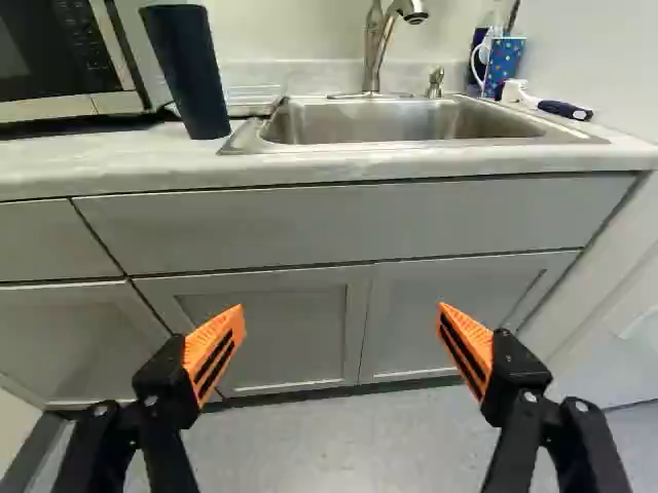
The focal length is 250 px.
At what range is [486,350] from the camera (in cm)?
12.8

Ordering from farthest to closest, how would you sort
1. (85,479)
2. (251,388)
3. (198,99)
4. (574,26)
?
(251,388)
(574,26)
(198,99)
(85,479)

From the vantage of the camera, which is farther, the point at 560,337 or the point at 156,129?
the point at 560,337

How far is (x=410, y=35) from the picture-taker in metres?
0.733

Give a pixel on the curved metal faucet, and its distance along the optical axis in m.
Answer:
(378, 46), 0.626 m

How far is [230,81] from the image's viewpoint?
743 millimetres

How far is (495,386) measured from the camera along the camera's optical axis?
0.114 meters

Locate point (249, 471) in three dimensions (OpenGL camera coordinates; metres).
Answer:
(-0.265, -0.634, -0.715)

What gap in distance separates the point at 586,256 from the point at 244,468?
1.049 metres

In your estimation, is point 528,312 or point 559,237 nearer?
point 559,237

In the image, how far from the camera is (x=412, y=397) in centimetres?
85.5

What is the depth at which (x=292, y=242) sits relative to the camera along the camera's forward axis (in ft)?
1.358

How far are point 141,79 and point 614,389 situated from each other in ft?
3.568

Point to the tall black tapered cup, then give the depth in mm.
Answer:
[190,72], 352 mm

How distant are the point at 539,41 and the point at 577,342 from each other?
0.751m

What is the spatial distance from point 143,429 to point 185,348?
41 mm

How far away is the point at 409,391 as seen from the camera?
0.868m

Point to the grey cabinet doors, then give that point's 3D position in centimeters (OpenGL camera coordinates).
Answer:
(272, 324), at (-14.4, -14.6, -53.5)

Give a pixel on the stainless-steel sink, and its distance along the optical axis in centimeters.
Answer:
(370,121), 72.9 centimeters

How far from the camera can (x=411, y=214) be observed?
0.399m

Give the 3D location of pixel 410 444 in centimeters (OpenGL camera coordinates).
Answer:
(22.4, -58.6, -76.3)
